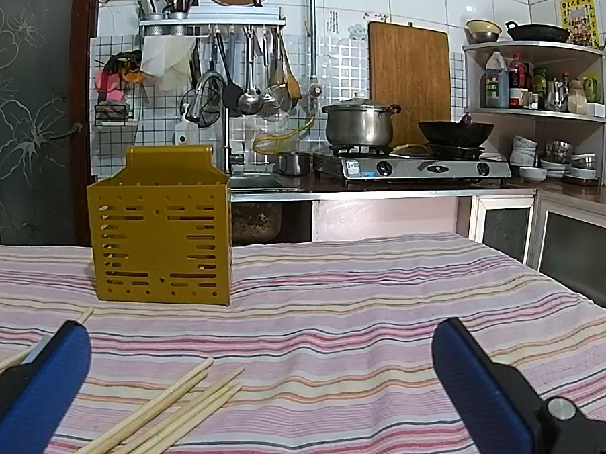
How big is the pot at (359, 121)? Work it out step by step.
Real size ~ 23.1 cm
Edges: (327, 121), (392, 121)
Size in the image = 392 - 327 = 65 px
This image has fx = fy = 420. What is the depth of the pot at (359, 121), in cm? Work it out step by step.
Distance = focal length * real size / size in the image = 420 * 23.1 / 65 = 149.3 cm
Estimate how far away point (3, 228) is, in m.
1.686
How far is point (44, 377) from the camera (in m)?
0.079
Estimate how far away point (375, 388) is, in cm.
26.8
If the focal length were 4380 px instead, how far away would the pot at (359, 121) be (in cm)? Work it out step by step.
Distance = focal length * real size / size in the image = 4380 * 23.1 / 65 = 1556.6 cm
